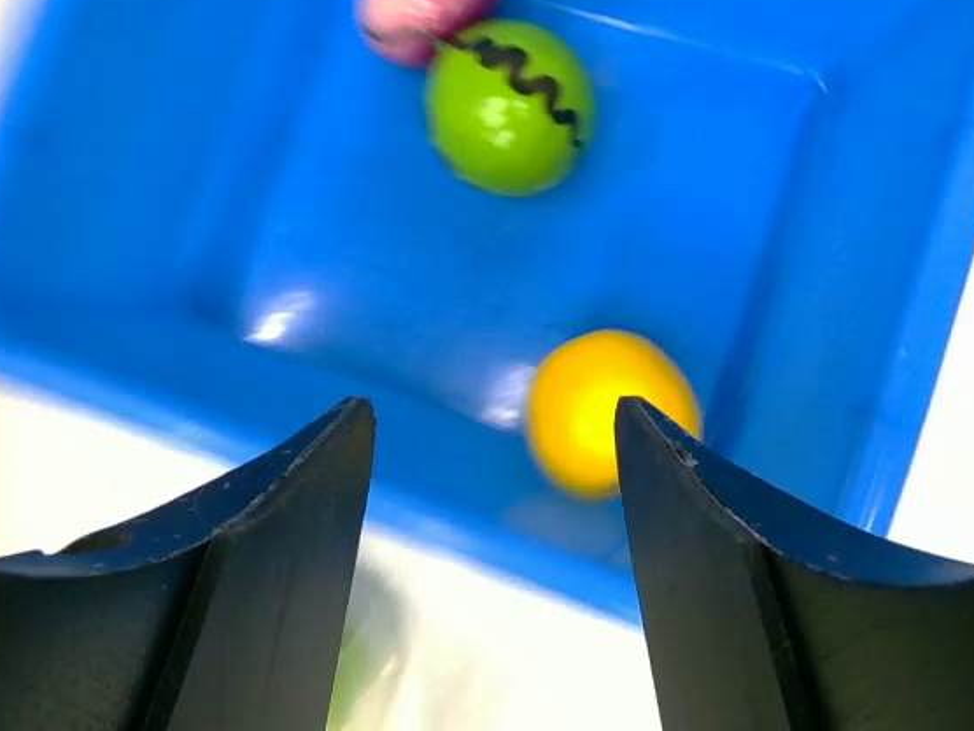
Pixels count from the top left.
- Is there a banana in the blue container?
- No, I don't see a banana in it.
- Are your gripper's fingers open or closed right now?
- They are open, with a gap between them.
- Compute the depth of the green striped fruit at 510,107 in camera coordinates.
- 30.4 centimeters
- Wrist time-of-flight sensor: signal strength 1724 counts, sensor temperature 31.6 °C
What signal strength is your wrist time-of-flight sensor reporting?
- 1724 counts
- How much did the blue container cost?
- I can't tell from the photo.
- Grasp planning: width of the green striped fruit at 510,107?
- 8.1 centimeters
